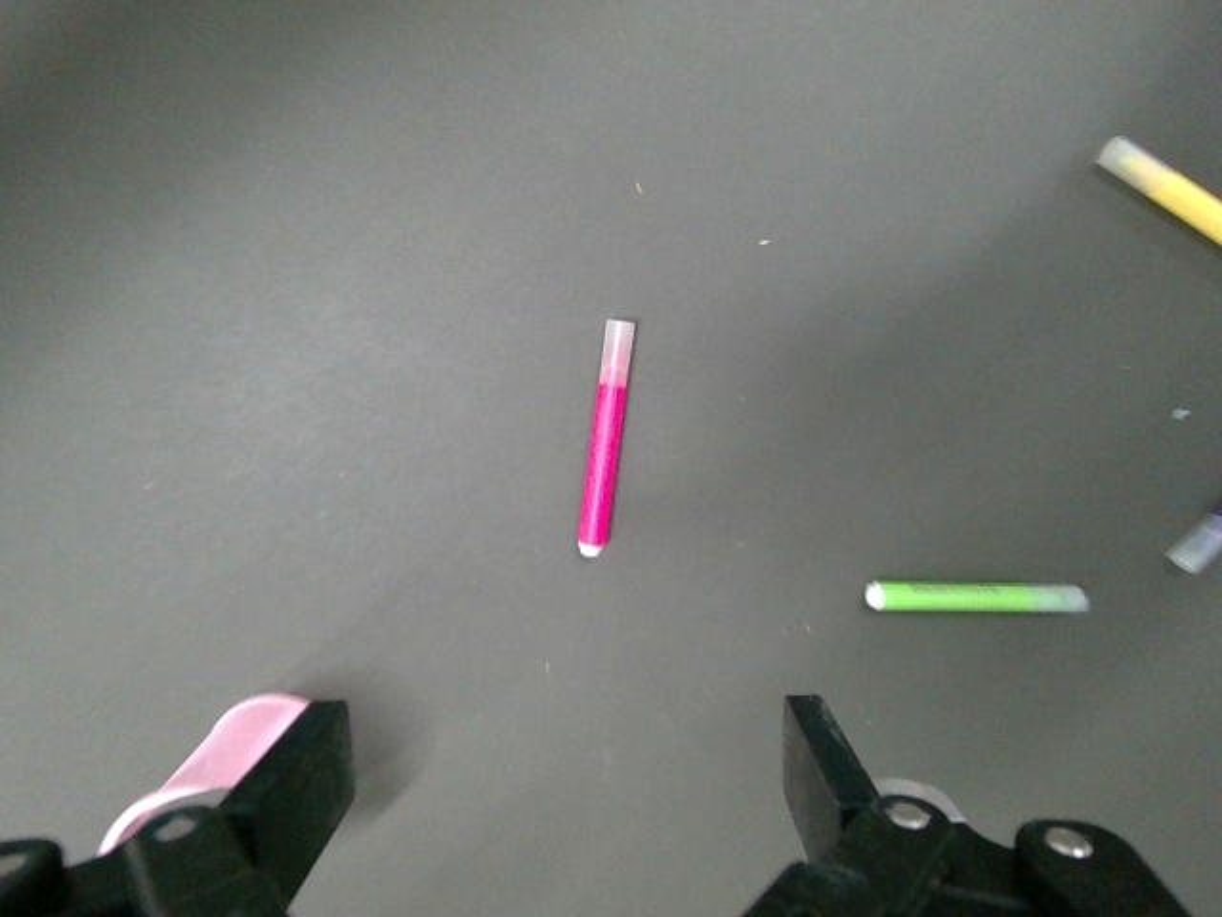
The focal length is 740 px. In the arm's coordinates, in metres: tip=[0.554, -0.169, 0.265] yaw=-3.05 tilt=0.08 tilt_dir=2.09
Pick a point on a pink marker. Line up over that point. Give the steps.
Pink marker: at (617, 342)
Going straight down, the gripper lands at: (583, 501)
Offset right in the picture ~ 0.021 m
Offset up in the picture ~ 0.089 m
Picture right, in the arm's axes = (cos(yaw), sin(yaw)) = (cos(-3.05), sin(-3.05)) = (-0.996, -0.091)
Picture up, in the arm's axes = (-sin(yaw), cos(yaw)) = (0.091, -0.996)
Move = offset right * picture right + offset up * picture up = 0.021 * (-0.996, -0.091) + 0.089 * (0.091, -0.996) = (-0.013, -0.091) m
Goal = tip + move = (0.554, -0.169) + (-0.013, -0.091) = (0.541, -0.260) m
Length of the move = sqrt((-0.013)**2 + (-0.091)**2) = 0.092 m
Lined up to begin with (within 0.02 m)? 0.092 >= 0.02, so no
